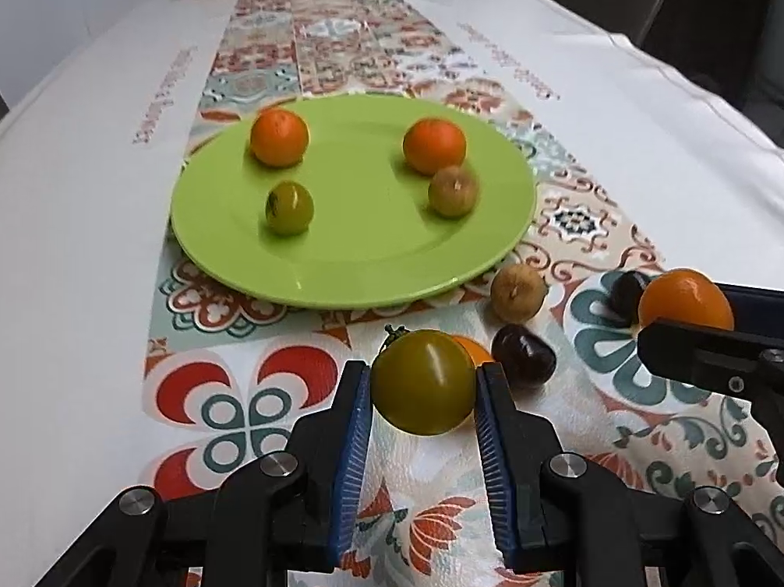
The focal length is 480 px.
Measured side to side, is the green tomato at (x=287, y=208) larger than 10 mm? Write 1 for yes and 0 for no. 1
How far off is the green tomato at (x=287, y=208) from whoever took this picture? Approximately 24.3 cm
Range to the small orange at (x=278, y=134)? Approximately 28.9 cm
